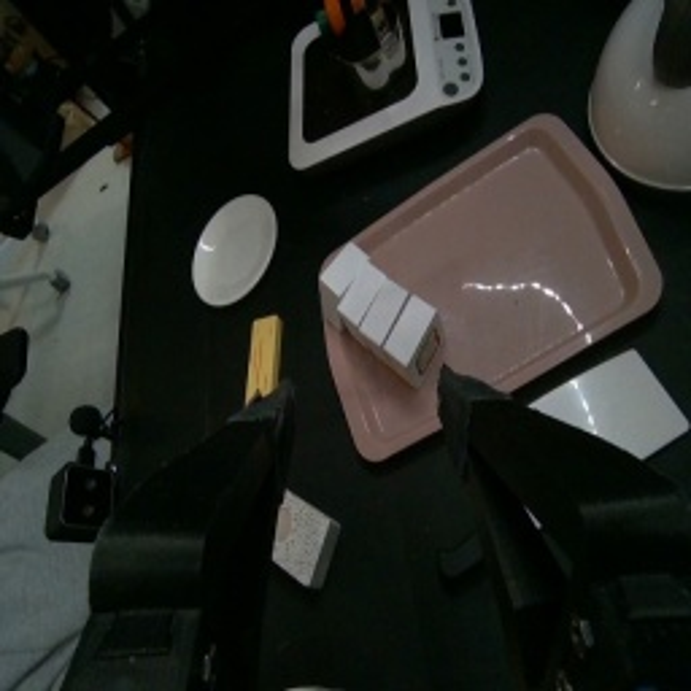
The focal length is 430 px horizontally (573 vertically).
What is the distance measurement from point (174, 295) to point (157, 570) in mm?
444

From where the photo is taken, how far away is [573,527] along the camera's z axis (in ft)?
0.242

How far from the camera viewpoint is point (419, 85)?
14.79 inches

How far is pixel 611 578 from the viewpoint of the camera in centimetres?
7.1

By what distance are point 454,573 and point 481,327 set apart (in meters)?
0.131

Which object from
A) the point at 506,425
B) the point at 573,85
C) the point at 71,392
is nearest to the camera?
the point at 506,425

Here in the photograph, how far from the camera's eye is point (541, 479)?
84 millimetres

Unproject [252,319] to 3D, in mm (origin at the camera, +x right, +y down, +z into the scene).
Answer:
(-90, -20, 413)

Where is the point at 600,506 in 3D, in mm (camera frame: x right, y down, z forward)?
(44, 21, 73)

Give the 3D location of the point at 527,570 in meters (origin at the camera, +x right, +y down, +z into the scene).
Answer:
(0.046, 0.042, 0.105)

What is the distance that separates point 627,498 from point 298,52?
513mm

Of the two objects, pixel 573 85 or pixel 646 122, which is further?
pixel 573 85

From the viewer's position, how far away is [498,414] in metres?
0.107

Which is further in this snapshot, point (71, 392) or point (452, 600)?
point (71, 392)

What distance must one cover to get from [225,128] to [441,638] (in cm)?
51.5

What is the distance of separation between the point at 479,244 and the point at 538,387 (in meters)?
0.101

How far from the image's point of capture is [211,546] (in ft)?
0.244

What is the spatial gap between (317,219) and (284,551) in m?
0.241

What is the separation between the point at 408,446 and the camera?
30.0cm

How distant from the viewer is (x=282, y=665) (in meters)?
0.288

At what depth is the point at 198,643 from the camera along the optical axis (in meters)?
0.069

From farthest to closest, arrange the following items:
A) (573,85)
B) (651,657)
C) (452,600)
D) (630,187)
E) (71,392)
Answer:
(71,392)
(573,85)
(630,187)
(452,600)
(651,657)

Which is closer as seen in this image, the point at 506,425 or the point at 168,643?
the point at 168,643
